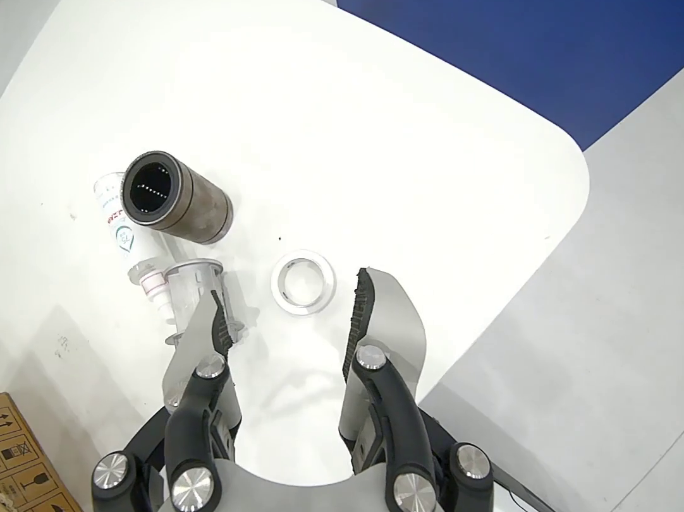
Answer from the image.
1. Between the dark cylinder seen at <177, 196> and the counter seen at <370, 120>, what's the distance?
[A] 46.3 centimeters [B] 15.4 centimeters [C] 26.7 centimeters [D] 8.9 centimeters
B
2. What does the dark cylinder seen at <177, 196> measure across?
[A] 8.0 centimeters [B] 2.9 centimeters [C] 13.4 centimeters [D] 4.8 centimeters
D
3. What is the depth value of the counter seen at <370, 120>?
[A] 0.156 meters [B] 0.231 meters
B
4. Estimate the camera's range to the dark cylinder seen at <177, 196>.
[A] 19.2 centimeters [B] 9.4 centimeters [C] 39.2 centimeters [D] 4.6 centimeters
A
